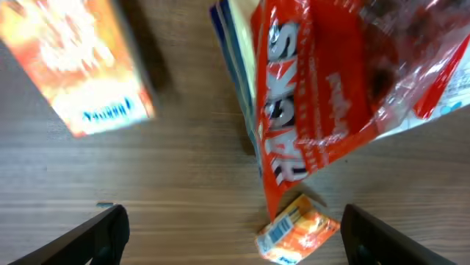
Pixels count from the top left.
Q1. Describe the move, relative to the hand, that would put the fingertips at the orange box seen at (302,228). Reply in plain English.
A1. 2.5 inches right, 4.1 inches down and 3.5 inches forward in the hand's frame.

